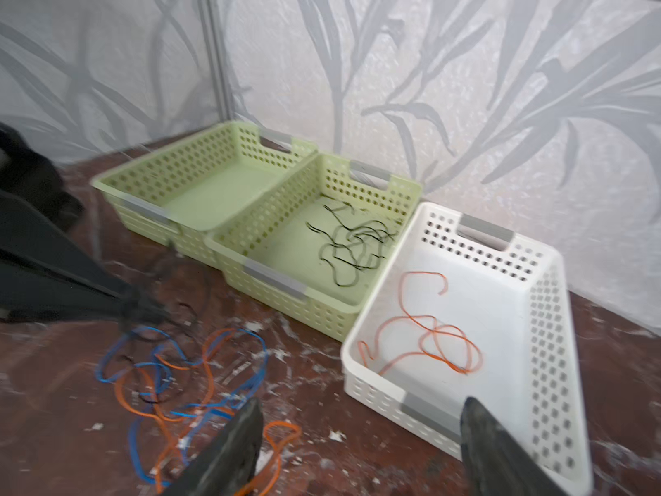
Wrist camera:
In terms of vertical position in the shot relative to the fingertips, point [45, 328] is further up.
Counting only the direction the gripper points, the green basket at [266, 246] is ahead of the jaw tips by 341 mm.
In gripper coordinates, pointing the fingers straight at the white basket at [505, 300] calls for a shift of 221 mm right and 168 mm down.
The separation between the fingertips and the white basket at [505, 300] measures 401 mm.
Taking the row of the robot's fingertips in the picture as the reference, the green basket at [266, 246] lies above it.
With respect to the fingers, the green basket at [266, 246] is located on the left.
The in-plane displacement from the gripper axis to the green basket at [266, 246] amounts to 156 mm left and 109 mm down.
